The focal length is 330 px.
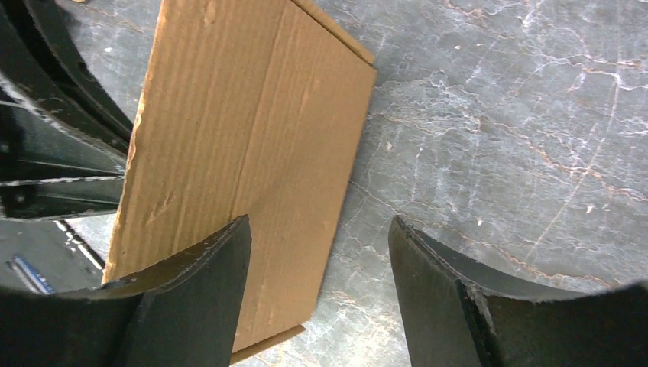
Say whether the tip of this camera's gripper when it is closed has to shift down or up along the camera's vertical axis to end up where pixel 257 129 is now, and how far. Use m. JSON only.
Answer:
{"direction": "up", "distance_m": 0.040}

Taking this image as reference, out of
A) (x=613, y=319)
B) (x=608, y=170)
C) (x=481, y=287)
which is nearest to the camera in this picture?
(x=613, y=319)

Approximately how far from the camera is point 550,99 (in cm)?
19.0

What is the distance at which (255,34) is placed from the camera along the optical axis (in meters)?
0.127

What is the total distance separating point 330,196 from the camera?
0.205 metres

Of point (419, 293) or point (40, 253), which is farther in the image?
point (40, 253)

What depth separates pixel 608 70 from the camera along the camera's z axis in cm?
18.2

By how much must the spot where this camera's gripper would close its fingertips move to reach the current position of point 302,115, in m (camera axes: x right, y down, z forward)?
(-0.008, -0.051, 0.014)

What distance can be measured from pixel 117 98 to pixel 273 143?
22.2cm

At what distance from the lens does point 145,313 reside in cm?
6.0

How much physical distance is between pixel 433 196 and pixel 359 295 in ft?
0.273

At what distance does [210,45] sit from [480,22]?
17.0cm

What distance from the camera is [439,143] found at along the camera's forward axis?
0.687 feet

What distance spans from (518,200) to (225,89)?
6.90 inches

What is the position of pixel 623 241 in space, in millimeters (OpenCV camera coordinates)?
(166, 31, 180)

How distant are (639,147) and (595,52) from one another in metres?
0.057

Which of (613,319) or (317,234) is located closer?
(613,319)

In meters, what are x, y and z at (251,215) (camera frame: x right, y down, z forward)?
(-0.032, 0.014, 0.150)

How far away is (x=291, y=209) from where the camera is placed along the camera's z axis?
6.89 inches

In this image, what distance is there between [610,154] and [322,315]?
20.0 cm

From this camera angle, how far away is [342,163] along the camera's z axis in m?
0.208

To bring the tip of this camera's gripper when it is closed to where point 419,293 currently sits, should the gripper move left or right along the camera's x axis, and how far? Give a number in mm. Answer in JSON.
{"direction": "right", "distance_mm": 31}

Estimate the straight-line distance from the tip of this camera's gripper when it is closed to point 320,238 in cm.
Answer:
6.2

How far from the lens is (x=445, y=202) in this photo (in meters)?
0.208

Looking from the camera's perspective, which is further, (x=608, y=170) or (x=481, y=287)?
(x=608, y=170)

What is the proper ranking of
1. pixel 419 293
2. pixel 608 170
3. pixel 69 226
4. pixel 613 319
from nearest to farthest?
pixel 613 319
pixel 419 293
pixel 608 170
pixel 69 226

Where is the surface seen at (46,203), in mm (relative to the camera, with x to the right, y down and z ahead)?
(-135, 9, 161)
